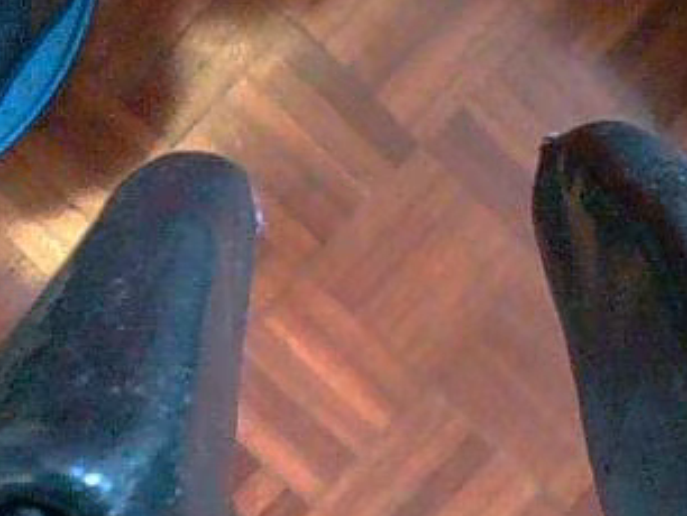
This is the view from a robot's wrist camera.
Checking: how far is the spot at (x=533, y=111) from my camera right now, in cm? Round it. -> 66 centimetres.
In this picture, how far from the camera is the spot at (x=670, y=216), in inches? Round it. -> 3 inches.
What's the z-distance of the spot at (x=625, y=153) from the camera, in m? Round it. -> 0.08 metres.
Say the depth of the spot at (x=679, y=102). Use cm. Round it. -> 67 centimetres.
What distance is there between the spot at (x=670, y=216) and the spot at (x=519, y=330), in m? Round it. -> 0.60 metres.
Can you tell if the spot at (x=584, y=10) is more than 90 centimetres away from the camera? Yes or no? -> No.
